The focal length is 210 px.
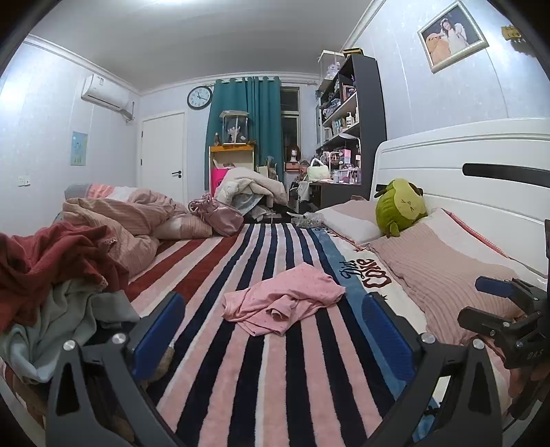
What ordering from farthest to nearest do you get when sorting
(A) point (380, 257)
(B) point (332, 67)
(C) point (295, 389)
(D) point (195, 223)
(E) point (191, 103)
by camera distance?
(E) point (191, 103) > (B) point (332, 67) > (D) point (195, 223) > (A) point (380, 257) > (C) point (295, 389)

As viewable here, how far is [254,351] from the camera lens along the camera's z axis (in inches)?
13.35

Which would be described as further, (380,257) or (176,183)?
(176,183)

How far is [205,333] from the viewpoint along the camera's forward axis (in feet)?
1.257

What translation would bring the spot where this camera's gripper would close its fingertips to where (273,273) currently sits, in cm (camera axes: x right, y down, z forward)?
(0.0, 10.3, 56.8)

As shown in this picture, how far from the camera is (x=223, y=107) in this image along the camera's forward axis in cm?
285.6

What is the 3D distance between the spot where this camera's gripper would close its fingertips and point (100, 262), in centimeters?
25.7

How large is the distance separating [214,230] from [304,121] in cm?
277.4

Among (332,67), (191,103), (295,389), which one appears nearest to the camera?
(295,389)

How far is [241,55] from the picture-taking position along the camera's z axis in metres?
2.232

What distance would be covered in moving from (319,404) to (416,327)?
0.933 ft

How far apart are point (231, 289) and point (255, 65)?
342.6cm

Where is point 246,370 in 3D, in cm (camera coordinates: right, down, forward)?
(-4.4, 22.7, 29.3)

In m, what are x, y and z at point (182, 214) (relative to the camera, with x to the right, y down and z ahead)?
(-0.516, -0.100, 1.112)

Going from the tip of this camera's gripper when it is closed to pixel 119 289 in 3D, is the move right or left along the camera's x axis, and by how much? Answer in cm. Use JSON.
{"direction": "left", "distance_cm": 23.4}

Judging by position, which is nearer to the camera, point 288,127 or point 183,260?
point 183,260

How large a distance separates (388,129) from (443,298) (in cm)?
163.6

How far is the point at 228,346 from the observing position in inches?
13.80

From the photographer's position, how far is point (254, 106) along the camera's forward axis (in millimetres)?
2861

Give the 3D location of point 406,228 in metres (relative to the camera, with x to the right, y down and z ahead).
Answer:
(0.572, -0.017, 0.780)

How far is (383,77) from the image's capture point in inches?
52.35

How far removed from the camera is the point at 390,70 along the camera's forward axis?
3.895 feet

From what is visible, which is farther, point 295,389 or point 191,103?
point 191,103

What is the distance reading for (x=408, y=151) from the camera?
1.063 m

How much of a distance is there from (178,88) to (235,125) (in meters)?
1.453

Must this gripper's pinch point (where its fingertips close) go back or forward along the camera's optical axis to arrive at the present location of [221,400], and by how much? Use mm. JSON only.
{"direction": "forward", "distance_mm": 95}

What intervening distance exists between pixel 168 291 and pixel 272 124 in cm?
303.8
